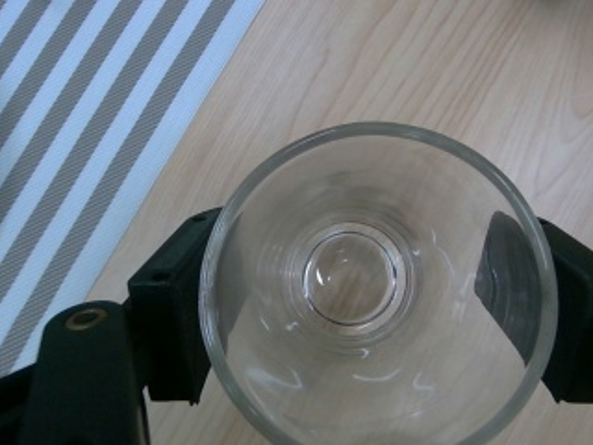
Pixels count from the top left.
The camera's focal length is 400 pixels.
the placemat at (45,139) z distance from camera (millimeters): 220
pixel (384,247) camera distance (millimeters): 165
